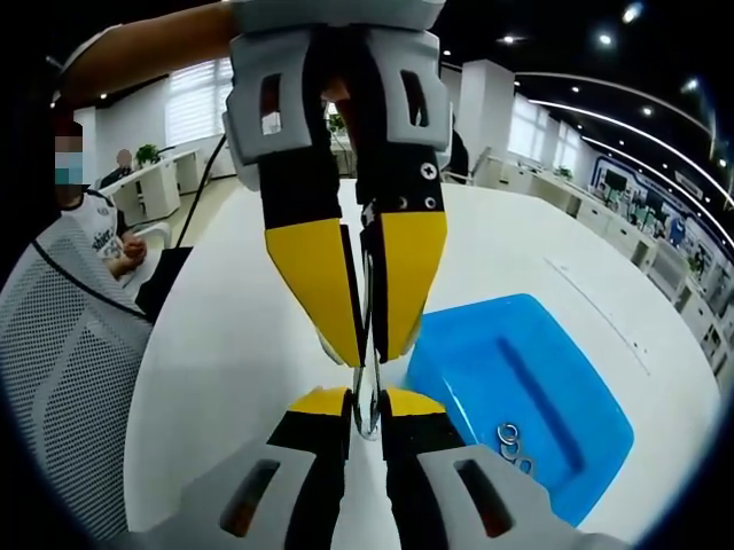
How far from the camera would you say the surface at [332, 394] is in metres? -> 0.092
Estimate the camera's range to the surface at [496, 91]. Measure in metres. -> 2.765
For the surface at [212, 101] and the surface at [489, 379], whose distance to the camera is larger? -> surface at [212, 101]
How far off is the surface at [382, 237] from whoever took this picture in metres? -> 0.066
